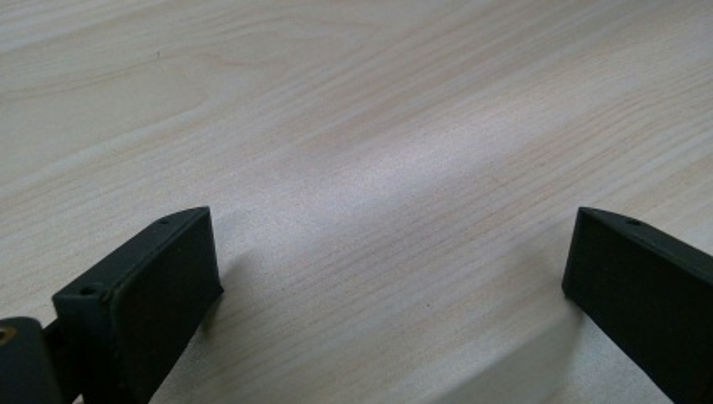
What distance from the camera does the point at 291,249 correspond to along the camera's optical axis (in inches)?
4.14

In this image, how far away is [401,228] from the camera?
10.8cm

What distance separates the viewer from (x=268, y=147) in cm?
12.0

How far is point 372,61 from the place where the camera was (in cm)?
13.6

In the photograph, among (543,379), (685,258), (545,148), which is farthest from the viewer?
(545,148)

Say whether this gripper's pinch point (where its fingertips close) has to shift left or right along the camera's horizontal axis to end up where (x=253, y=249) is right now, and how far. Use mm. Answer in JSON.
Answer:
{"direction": "left", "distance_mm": 39}

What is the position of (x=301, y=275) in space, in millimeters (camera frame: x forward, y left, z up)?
(102, 15, -20)

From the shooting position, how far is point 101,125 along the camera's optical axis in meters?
0.124

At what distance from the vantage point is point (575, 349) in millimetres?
94

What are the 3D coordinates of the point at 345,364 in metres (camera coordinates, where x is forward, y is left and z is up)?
(0.093, 0.003, -0.041)

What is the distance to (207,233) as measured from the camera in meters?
0.082

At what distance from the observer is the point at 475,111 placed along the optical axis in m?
0.126

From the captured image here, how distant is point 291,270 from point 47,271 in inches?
2.74

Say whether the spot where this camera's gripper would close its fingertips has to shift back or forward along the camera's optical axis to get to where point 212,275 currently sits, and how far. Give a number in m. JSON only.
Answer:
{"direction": "back", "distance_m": 0.027}

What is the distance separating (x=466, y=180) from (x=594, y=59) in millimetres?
76

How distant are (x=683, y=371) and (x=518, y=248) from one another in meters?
0.047

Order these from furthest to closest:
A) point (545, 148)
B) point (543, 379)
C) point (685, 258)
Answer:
1. point (545, 148)
2. point (543, 379)
3. point (685, 258)

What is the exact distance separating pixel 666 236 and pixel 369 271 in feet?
0.218

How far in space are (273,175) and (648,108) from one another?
0.131 metres

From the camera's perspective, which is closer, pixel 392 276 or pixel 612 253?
pixel 612 253

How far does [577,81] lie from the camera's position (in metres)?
0.132

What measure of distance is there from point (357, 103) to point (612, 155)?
0.283 feet

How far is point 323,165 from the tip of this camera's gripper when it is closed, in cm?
2.8

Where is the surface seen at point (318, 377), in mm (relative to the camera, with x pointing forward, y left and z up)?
(91, 10, -44)

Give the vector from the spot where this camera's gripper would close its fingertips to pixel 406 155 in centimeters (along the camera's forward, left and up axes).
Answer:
(0.5, -0.6, 2.3)

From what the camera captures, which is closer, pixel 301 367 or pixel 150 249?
pixel 150 249

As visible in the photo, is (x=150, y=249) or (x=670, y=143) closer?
(x=150, y=249)
